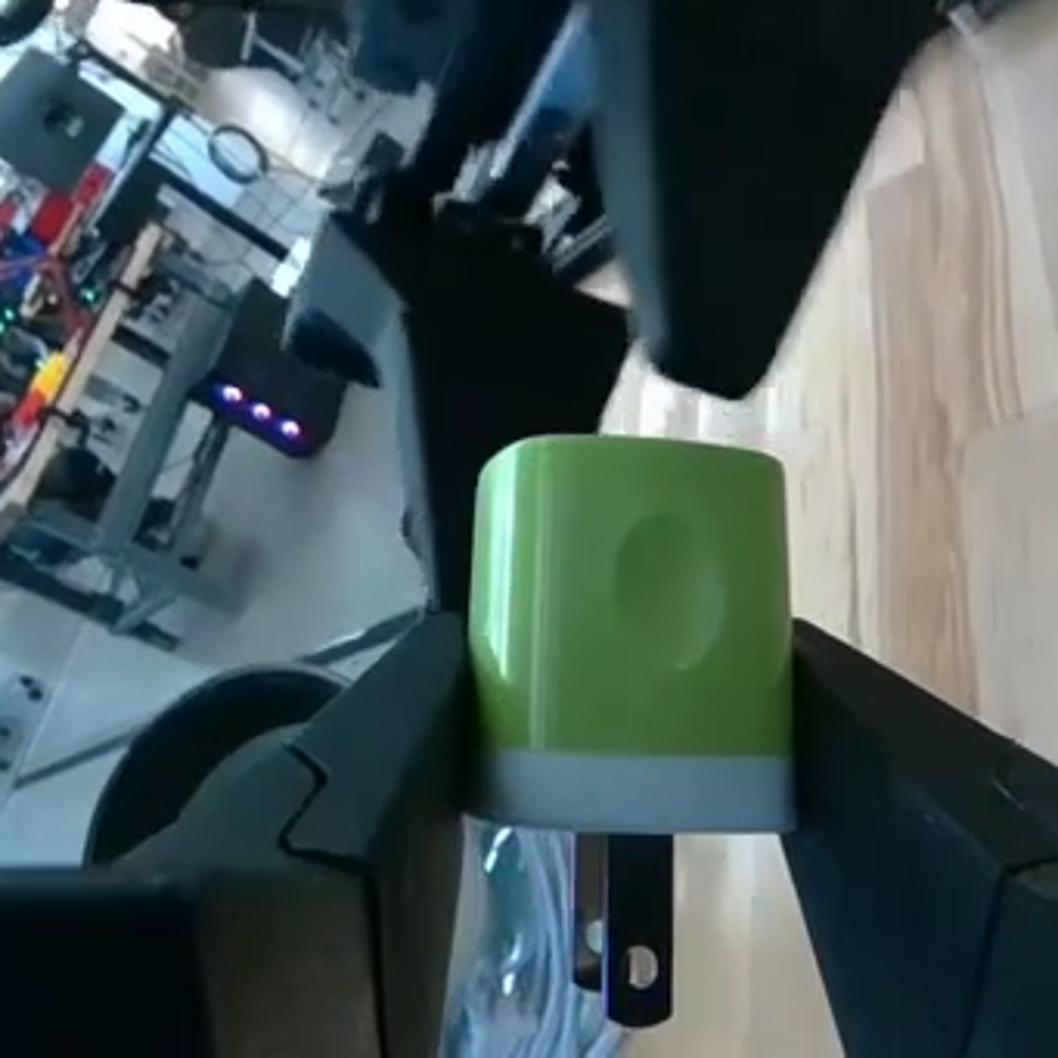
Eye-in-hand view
The breadth of the cube @ [634, 628] is about 1.2 in.
